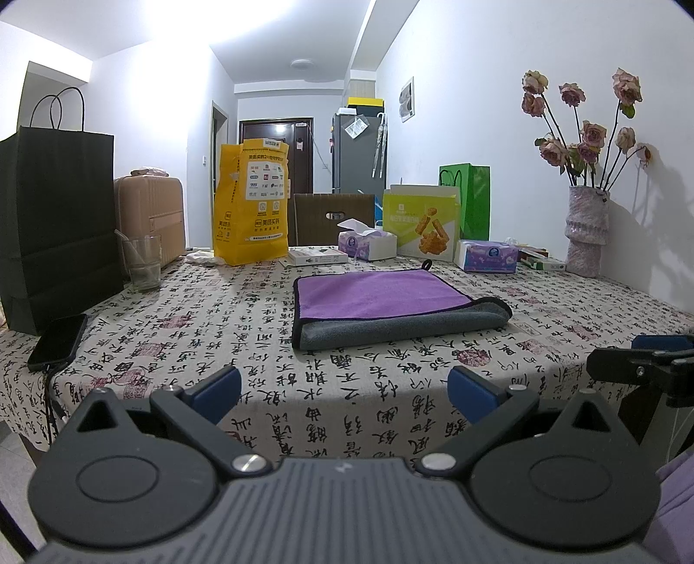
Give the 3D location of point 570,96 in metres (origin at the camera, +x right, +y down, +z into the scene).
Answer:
(0.496, -0.425, 0.487)

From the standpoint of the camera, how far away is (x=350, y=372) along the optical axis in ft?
1.02

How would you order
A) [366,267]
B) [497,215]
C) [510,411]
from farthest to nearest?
1. [497,215]
2. [366,267]
3. [510,411]

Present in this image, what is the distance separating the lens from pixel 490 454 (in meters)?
0.06

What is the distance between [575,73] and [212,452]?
3.995 feet

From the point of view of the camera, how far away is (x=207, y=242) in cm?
345.4

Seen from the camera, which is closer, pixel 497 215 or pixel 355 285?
pixel 355 285

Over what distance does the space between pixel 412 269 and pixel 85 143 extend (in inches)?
27.97

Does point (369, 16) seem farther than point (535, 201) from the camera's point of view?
Yes

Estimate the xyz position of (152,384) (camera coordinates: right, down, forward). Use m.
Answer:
(-0.190, 0.094, 0.268)

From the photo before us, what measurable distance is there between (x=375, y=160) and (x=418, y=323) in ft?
10.58

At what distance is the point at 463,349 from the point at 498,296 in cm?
23.9

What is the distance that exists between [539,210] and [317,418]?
44.99 inches

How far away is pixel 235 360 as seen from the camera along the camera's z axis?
0.33m

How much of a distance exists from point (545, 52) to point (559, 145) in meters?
0.61

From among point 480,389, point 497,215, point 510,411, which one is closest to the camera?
point 510,411

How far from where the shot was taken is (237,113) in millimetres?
4391

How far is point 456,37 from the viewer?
136.7 centimetres

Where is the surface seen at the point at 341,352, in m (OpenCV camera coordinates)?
(-0.004, 0.069, 0.353)

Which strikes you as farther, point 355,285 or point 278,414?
point 355,285

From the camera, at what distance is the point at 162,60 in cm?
225.9

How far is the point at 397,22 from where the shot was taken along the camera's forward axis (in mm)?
2158

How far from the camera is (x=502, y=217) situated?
1293 mm
